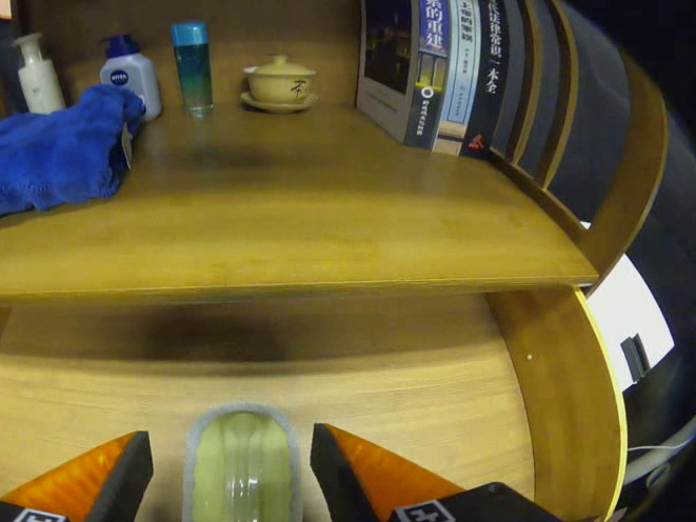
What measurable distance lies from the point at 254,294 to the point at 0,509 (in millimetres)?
147

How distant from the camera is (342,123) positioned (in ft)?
1.215

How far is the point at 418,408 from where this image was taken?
0.818ft

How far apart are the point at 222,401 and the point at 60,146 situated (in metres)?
0.231

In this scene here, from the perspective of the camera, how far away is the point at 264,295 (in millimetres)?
163

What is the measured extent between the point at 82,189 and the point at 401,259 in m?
0.199

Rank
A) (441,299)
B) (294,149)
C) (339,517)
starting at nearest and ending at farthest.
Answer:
(339,517), (294,149), (441,299)

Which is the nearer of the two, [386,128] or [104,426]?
[104,426]

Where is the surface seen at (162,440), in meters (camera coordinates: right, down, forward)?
(-0.119, 0.142, 0.180)

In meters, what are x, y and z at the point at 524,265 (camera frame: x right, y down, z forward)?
(0.126, -0.001, 0.218)

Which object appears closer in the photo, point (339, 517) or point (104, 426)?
point (339, 517)

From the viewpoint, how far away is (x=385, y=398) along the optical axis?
250 millimetres

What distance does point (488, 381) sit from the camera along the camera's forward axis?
0.927 ft

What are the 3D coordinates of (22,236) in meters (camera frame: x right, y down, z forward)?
(-0.203, -0.028, 0.149)

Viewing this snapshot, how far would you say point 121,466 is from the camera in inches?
3.14

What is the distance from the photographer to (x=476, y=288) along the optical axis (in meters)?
0.197

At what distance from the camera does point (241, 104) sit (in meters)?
0.394

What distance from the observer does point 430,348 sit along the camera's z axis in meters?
0.296

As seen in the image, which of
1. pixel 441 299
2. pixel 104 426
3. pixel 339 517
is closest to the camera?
pixel 339 517

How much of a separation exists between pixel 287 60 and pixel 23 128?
322 millimetres

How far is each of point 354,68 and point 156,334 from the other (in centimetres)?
44.0

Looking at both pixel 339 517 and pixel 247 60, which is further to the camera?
pixel 247 60

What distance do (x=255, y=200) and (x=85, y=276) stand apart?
0.382 feet
